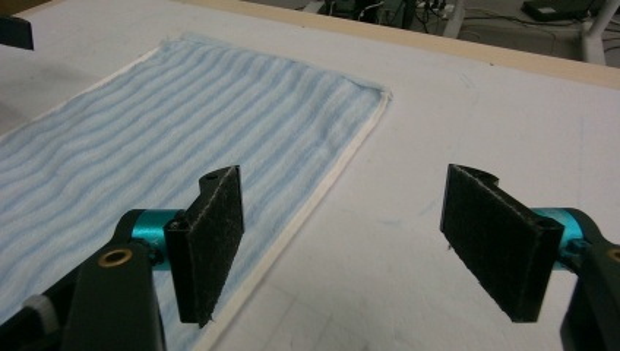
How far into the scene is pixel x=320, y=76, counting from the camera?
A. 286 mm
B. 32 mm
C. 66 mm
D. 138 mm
A
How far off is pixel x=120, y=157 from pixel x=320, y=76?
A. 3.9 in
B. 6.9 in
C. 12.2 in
B
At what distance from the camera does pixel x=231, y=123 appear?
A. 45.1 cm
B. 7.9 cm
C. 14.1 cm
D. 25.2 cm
D
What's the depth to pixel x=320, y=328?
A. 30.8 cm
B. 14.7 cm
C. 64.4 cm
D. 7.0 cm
B
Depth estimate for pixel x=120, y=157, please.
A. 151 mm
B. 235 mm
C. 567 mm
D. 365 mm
B
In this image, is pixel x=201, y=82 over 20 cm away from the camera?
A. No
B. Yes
B
